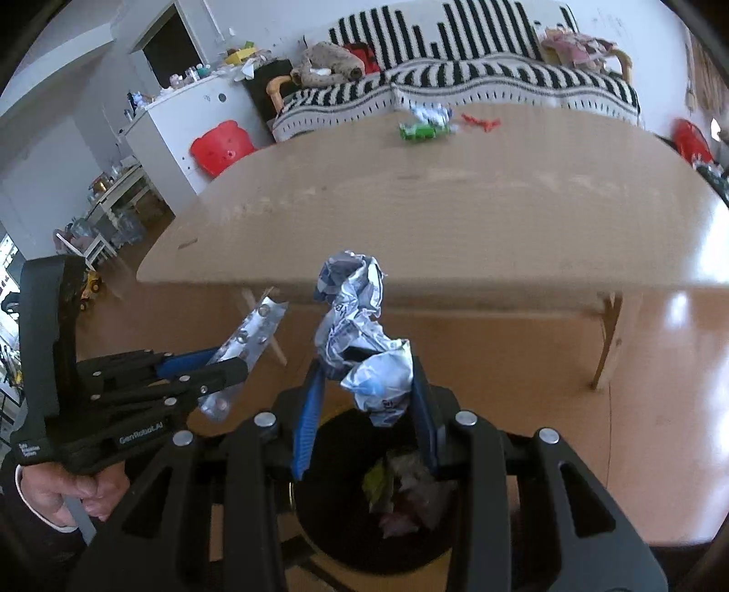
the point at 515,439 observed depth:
69 mm.
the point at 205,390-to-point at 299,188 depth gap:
251 mm.
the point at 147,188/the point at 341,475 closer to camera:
The point at 341,475.
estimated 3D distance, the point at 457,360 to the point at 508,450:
578 mm.
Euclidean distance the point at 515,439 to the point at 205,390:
163 mm.
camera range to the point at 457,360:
609 mm.
